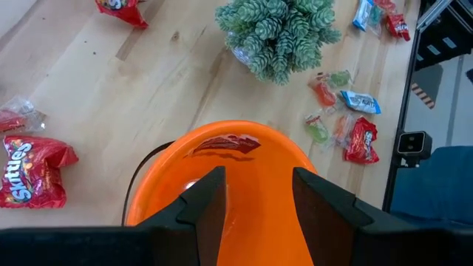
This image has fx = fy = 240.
With the red packet near (126, 12) as the goal, is the required motion of the orange bucket near (240, 145) to the left or to the right in the image?
Answer:
left
vertically in the picture, does the red packet near (126, 12) go down or up to reach the orange bucket near (240, 145)?
Answer:
down
